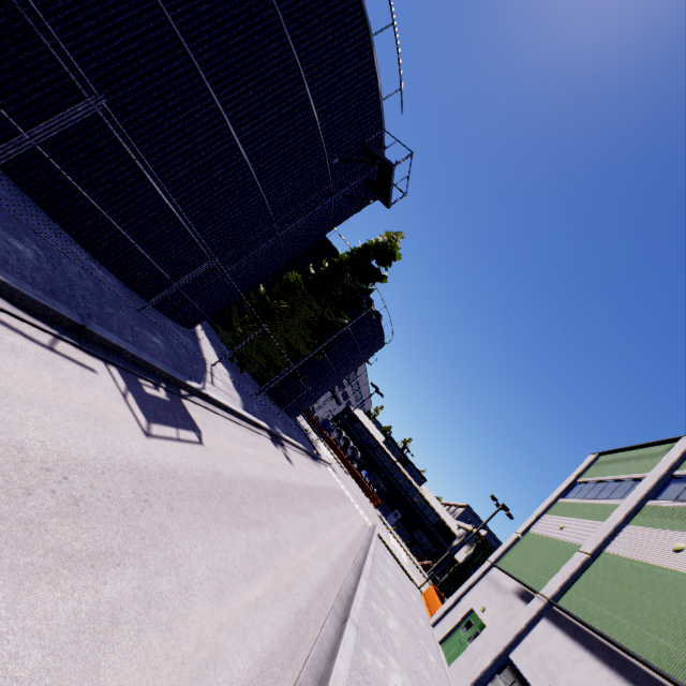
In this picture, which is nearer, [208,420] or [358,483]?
[208,420]

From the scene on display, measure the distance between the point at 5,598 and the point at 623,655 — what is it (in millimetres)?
13833

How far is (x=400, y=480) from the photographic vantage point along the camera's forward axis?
6338 centimetres

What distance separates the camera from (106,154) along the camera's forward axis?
10.0m

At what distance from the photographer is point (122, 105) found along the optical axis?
384 inches

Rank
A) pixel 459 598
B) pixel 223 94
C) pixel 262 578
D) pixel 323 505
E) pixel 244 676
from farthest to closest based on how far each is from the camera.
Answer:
pixel 459 598 → pixel 323 505 → pixel 223 94 → pixel 262 578 → pixel 244 676

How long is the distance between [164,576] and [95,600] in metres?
1.12

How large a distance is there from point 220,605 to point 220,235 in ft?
39.4

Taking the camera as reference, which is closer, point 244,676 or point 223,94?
point 244,676

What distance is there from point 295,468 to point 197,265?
1081 cm

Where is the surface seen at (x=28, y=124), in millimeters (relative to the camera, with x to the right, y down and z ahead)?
(-8298, -5753, 9047)

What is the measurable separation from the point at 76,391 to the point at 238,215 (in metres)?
9.72

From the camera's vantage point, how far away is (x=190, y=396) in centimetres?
1017

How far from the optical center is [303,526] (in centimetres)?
1149

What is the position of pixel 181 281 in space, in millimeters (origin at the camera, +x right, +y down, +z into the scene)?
(-5434, -2076, 11555)

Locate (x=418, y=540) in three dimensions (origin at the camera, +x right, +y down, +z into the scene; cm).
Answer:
(1305, 3416, 5925)

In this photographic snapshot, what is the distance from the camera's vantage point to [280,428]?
23203 millimetres

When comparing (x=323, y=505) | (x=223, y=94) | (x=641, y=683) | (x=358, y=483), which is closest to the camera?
(x=641, y=683)

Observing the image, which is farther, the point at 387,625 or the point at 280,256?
the point at 280,256

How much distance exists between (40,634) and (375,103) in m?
16.7

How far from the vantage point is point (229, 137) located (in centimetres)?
1148

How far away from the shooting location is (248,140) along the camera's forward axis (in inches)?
466

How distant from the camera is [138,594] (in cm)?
379
